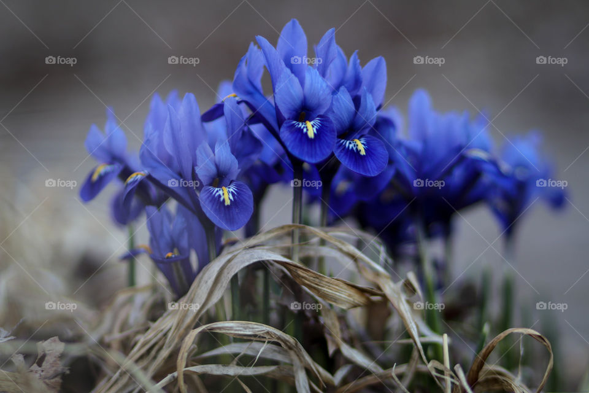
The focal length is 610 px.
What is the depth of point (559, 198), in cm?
33.0
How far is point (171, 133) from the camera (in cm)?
20.5
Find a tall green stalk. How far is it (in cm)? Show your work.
Pixel: (429, 289)
Edges: (418, 219), (440, 360)
Span in pixels = √((440 - 418)² + (360 - 219)²) = 143 px
Real span ≈ 5.9 cm
Depth = focal length · real span / span in pixels = 610 · 5.9 / 143 = 25.2 cm
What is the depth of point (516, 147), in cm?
31.8
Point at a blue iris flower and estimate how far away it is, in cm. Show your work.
Pixel: (300, 96)
Edges: (283, 29), (316, 162)
Span in pixels = √((316 - 283)² + (162 - 29)²) = 137 px
Real span ≈ 4.6 cm
Depth = focal length · real span / span in pixels = 610 · 4.6 / 137 = 20.5 cm
